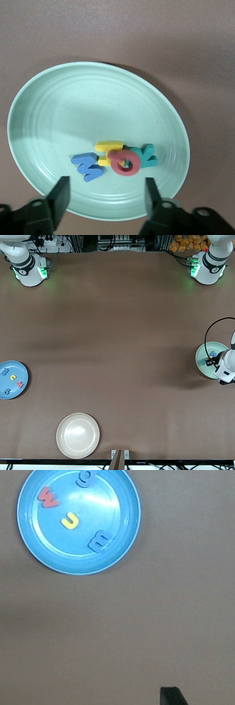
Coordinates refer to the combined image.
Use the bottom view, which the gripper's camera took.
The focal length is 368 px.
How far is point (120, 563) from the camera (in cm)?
61.7
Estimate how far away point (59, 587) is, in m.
0.621
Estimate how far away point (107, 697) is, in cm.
64.1
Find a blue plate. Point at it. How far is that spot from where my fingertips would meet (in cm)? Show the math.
Where the fingertips would meet: pixel (52, 693), depth ≈ 16.4 cm
Blue plate: pixel (114, 499), depth ≈ 60.0 cm
Forward = object depth − fingertip depth = 60.0 − 16.4 = 43.6 cm
Right of the fingertips ≈ 7.2 cm
Down from the fingertips ≈ -15.7 cm
Straight-line distance = √(forward² + right² + down²) = √(43.6² + 7.2² + (-15.7)²) = 46.9 cm
